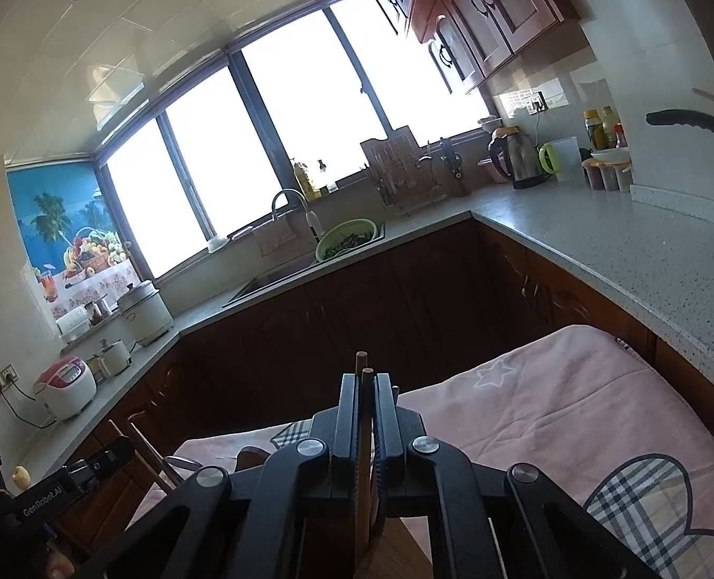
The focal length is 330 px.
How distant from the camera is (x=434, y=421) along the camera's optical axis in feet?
1.137

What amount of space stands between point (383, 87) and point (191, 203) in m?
1.309

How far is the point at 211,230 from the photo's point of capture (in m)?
1.820

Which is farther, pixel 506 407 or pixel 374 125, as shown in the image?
pixel 374 125

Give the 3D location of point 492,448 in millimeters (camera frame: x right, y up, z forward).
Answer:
(133, -155, 272)

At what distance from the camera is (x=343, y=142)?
1613 mm

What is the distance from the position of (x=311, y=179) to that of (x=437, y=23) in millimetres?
999

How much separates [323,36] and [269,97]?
0.485 meters

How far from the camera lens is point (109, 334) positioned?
1.345m

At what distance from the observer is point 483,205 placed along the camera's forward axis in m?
1.027

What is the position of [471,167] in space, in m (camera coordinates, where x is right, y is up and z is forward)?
(0.541, 0.584, 1.400)

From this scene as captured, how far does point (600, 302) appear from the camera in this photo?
1.282ft

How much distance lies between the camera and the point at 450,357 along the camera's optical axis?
1.207 m

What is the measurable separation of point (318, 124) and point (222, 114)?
60.0 centimetres

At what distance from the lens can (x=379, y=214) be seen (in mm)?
1563

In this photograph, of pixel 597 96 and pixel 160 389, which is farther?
pixel 160 389

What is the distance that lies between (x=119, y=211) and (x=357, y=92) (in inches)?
69.02

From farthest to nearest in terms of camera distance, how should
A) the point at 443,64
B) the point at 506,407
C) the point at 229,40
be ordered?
the point at 229,40, the point at 443,64, the point at 506,407

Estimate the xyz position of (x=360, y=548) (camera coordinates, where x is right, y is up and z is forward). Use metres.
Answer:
(0.001, -0.119, 0.115)

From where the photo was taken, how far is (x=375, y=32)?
139.8 centimetres

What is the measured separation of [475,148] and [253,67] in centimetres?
132.0

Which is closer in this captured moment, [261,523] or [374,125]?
[261,523]

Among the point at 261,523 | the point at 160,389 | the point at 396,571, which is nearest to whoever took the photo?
the point at 261,523
